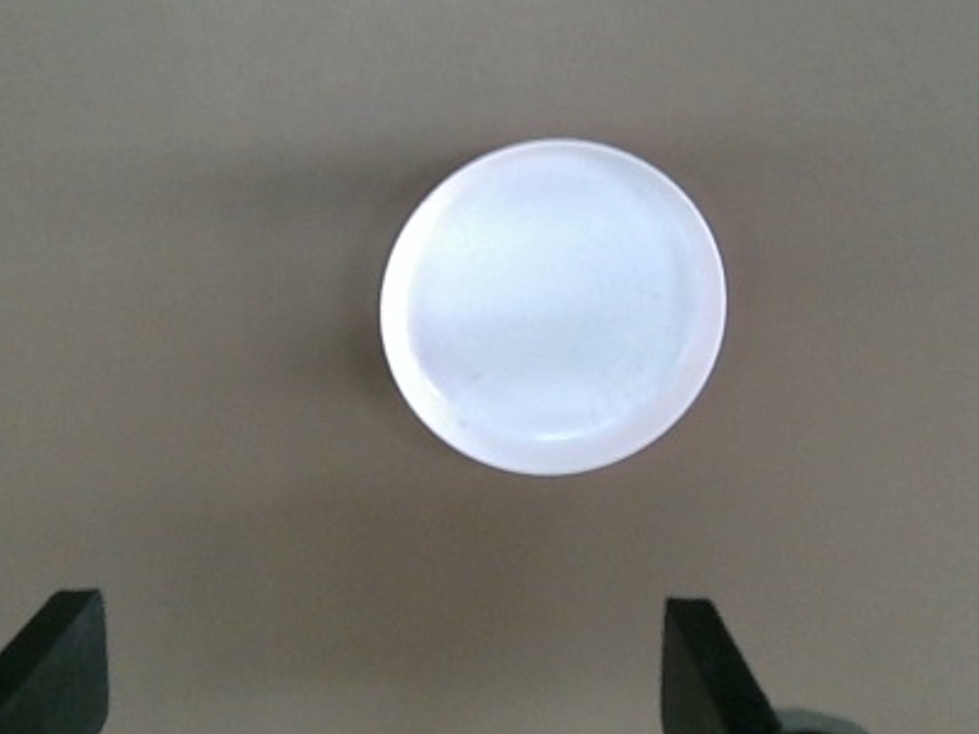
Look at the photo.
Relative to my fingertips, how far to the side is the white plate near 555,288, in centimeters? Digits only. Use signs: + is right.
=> +6.9
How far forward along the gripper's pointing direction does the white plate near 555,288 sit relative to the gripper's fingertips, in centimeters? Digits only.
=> 35.7
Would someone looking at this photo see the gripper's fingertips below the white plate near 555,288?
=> yes
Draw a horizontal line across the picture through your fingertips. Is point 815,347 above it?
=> yes
